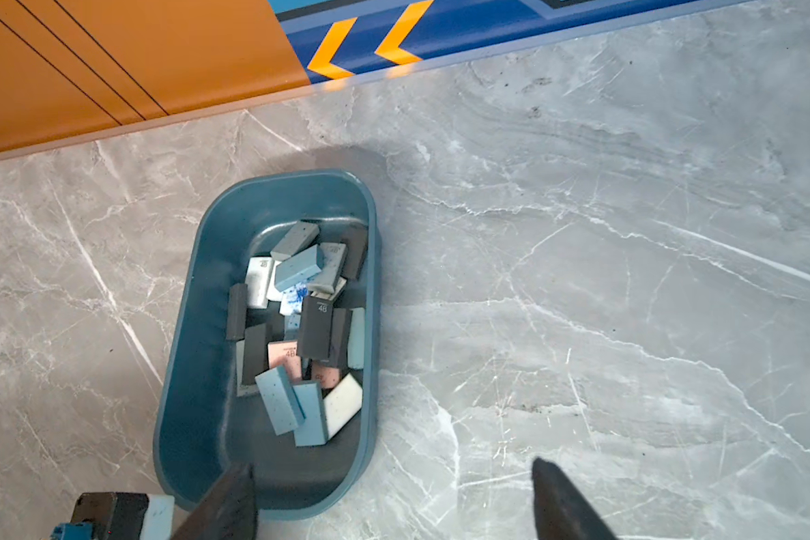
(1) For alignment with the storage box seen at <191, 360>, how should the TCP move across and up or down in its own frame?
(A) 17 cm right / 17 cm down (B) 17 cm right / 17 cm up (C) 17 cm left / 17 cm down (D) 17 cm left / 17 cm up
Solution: C
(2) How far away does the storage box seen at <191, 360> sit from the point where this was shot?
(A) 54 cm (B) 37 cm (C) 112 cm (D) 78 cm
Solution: B
